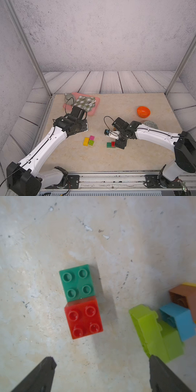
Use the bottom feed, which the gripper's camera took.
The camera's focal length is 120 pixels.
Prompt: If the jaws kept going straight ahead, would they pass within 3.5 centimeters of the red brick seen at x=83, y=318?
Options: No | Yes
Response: Yes

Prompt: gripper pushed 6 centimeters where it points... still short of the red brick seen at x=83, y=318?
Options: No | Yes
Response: No

